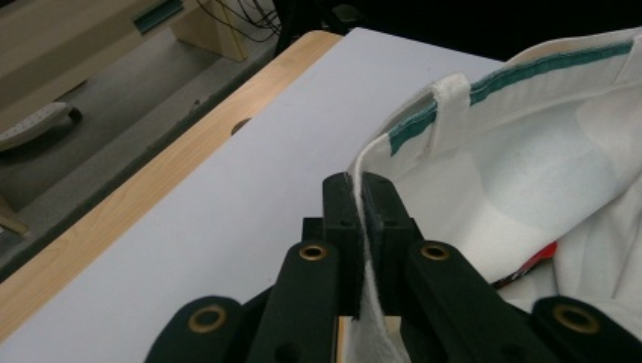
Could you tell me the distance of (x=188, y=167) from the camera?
44.0 centimetres

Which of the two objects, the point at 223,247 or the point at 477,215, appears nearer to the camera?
the point at 477,215

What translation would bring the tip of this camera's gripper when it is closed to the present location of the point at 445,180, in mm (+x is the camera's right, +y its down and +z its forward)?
(59, -8, 69)

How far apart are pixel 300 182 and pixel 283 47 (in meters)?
1.24

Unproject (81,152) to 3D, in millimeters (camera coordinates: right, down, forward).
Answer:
(-1058, -130, 1433)

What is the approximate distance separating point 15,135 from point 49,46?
1.996 feet

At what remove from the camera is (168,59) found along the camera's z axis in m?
1.77

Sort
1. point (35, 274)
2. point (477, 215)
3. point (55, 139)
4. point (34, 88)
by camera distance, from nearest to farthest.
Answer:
point (477, 215) < point (35, 274) < point (34, 88) < point (55, 139)

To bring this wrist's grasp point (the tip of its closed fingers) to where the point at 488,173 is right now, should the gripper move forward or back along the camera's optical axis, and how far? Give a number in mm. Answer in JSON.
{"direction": "forward", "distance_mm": 81}

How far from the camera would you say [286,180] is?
371 millimetres

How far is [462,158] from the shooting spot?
7.09 inches

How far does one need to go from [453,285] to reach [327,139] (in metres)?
0.34

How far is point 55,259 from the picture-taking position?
384 millimetres

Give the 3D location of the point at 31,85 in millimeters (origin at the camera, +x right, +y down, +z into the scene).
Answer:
(-949, -314, 1065)

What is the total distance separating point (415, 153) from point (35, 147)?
6.312 feet

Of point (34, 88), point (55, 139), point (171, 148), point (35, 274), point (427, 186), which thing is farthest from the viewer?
point (55, 139)

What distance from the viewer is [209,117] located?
496 millimetres

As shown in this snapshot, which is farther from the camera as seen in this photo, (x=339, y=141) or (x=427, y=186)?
(x=339, y=141)

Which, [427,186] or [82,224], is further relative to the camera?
[82,224]

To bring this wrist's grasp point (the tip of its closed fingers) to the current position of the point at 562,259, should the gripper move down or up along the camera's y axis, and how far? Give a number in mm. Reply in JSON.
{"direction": "down", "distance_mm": 49}

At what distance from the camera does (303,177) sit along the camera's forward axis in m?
0.37

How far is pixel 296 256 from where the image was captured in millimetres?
72

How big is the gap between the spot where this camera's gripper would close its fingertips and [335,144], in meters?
0.28

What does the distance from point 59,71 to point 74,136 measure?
1.647 ft

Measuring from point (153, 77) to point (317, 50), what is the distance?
1.46m

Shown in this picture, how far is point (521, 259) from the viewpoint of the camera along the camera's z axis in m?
0.21

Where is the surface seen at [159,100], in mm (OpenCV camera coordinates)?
(-773, -387, 1562)
